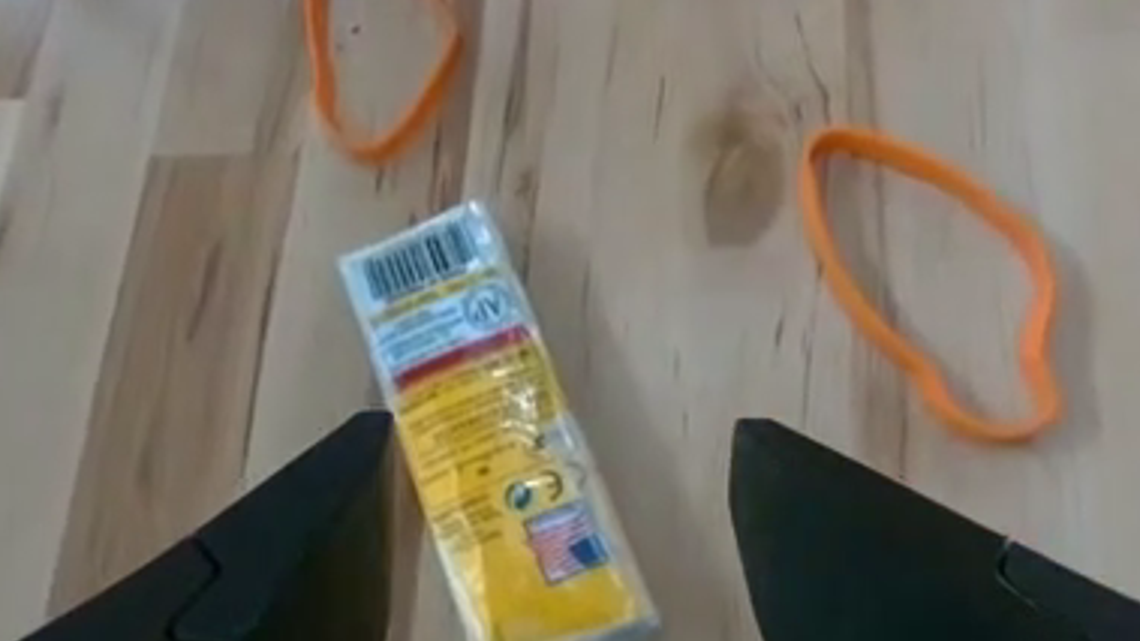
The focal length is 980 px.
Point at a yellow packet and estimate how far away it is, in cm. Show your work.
Position in the image: (497, 434)
Edges: (414, 476), (570, 411)
Size in the image = √((570 - 414)² + (476 - 411)²) = 169 px
True size ≈ 3.4 cm
Distance from the camera = focal length · true size / size in the image = 980 · 3.4 / 169 = 19.7 cm
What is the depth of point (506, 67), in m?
0.245
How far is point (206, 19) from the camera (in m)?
0.272
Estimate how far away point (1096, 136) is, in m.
0.206
